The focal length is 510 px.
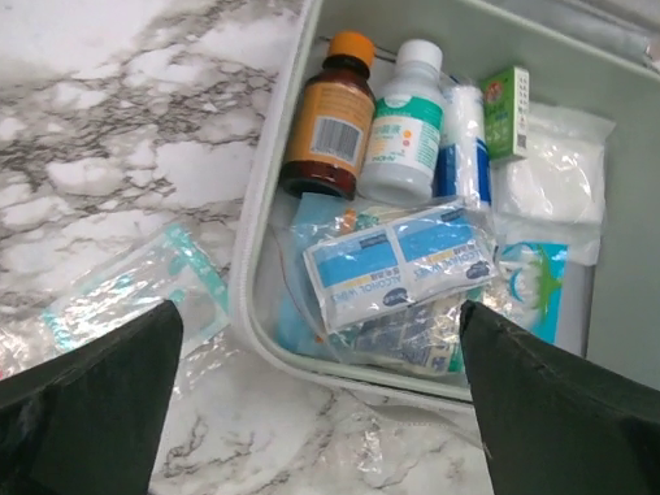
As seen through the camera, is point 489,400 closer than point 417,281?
Yes

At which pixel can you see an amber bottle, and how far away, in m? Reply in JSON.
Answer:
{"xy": [329, 121], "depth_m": 0.279}

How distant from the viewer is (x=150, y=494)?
275 millimetres

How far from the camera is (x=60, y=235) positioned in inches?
11.17

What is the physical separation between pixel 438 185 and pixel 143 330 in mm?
240

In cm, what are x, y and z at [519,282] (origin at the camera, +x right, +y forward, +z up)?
(11.8, 31.5, -2.2)

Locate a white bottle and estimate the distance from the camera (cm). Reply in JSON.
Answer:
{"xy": [403, 121], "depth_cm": 29.3}

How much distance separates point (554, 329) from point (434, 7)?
0.21m

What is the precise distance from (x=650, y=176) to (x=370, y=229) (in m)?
0.19

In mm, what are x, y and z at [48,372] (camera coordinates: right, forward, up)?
(-50, 90, -22)

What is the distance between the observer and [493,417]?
0.12 metres

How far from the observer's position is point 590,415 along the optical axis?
7.2 cm

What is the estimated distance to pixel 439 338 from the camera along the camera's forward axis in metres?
0.29

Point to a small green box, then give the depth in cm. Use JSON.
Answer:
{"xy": [507, 109], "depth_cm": 31.9}

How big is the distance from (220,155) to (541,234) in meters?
0.22

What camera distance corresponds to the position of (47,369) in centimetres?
9.2

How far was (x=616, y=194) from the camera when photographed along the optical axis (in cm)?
35.1

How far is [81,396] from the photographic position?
0.299ft

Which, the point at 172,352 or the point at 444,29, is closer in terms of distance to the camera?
the point at 172,352

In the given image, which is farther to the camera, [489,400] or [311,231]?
[311,231]
